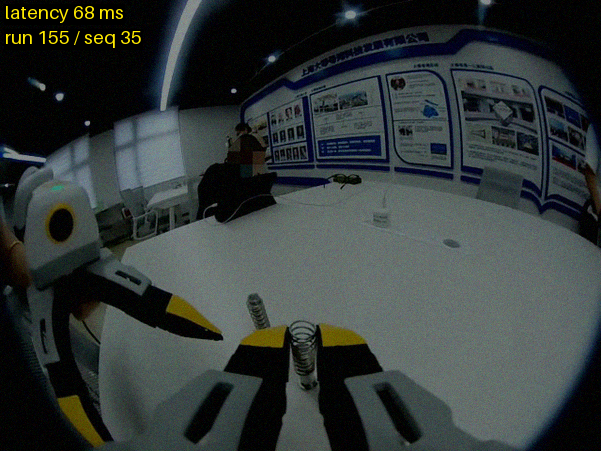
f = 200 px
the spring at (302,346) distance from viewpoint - 10.1 centimetres
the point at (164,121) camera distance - 308.9 centimetres
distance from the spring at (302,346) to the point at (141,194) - 466.6 centimetres
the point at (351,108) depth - 206.6 centimetres
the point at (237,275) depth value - 30.5 centimetres
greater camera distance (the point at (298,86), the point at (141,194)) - the point at (141,194)
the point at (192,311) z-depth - 12.2 centimetres
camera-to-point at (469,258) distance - 26.1 centimetres
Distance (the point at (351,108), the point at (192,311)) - 262.0 centimetres
